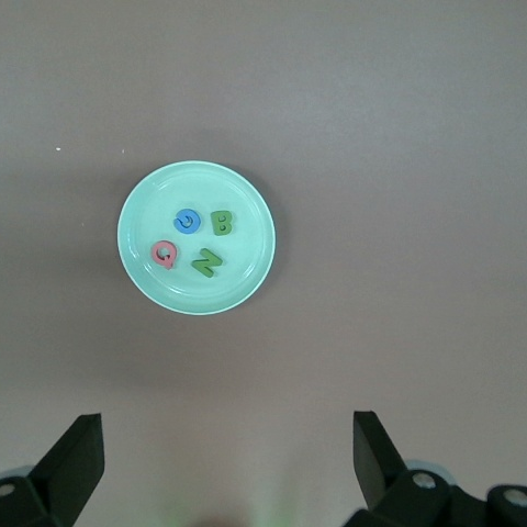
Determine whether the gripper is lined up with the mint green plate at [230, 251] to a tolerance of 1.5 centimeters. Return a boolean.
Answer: False
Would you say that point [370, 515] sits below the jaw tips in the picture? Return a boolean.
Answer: True.
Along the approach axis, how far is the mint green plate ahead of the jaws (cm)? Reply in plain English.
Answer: 40.0 centimeters in the pointing direction.
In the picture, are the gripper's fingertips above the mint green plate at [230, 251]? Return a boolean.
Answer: False.
